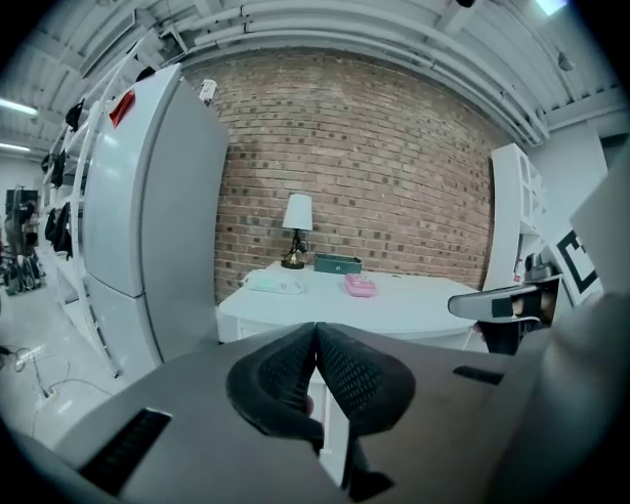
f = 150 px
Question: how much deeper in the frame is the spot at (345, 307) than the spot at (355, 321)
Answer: 6.8 cm.

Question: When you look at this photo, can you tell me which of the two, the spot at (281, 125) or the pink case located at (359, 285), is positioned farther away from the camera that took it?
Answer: The spot at (281, 125).

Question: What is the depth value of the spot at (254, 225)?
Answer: 92.5 cm.

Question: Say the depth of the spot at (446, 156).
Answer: 89.0 cm.

